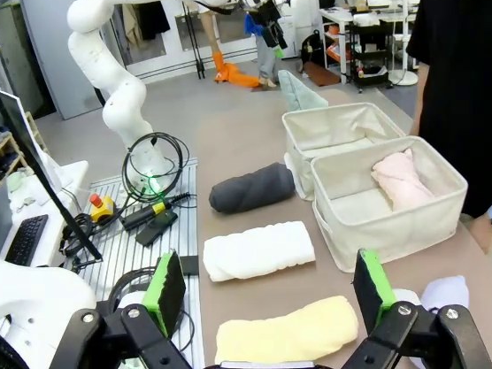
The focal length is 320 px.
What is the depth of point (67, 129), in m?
3.637
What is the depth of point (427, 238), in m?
0.591
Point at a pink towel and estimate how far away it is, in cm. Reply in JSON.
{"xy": [396, 176], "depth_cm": 69.0}
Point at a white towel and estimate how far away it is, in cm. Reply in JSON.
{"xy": [258, 251], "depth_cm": 60.3}
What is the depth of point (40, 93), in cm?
391.5
